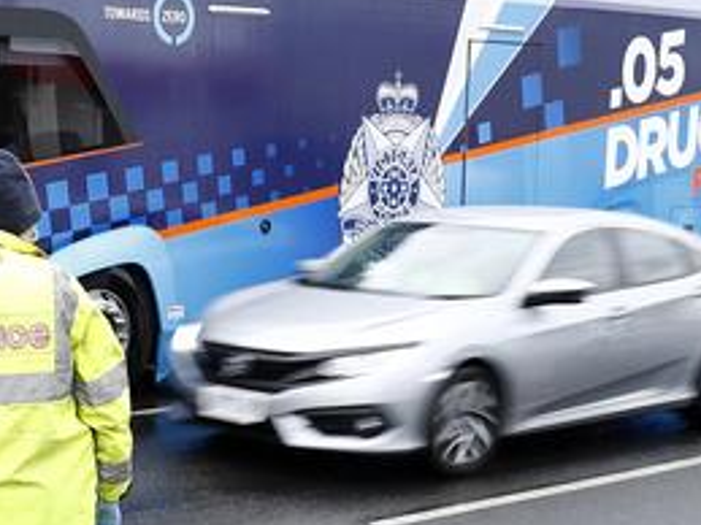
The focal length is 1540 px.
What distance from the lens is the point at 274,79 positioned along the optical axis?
1168 centimetres

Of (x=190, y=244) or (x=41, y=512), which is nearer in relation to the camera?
(x=41, y=512)

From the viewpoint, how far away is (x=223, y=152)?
11459mm

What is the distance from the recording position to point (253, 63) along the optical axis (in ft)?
37.9

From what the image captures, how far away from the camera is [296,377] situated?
847 centimetres

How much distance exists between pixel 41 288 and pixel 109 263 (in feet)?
23.1

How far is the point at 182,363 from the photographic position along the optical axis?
29.9 feet

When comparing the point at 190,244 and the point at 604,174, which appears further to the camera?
the point at 604,174

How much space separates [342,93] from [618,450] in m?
3.93

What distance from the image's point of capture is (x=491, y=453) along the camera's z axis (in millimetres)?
8876

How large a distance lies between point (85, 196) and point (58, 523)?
23.2 feet

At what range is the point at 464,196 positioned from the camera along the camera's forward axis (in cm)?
1290

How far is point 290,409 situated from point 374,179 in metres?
4.28

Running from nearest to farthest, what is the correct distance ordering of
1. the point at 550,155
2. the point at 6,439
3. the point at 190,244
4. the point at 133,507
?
the point at 6,439 < the point at 133,507 < the point at 190,244 < the point at 550,155

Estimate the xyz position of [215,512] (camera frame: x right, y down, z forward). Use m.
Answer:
(-0.69, 1.28, 7.92)

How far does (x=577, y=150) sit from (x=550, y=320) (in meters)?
4.87

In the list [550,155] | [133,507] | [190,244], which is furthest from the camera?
[550,155]

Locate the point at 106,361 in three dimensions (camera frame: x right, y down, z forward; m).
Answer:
(-0.60, 0.25, 3.87)

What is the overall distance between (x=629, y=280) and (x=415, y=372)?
2024 mm

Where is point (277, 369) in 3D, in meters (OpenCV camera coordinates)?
(-0.40, 0.59, 8.53)

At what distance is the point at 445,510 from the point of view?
8.02 meters

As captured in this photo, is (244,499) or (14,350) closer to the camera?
(14,350)

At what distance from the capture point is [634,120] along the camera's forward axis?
14099mm
